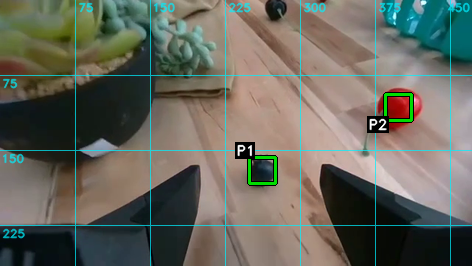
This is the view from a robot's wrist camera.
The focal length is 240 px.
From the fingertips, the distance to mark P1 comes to 1.7 cm.
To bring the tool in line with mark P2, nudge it right.
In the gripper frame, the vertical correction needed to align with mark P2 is 1.8 cm up.
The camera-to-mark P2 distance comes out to 14.8 cm.
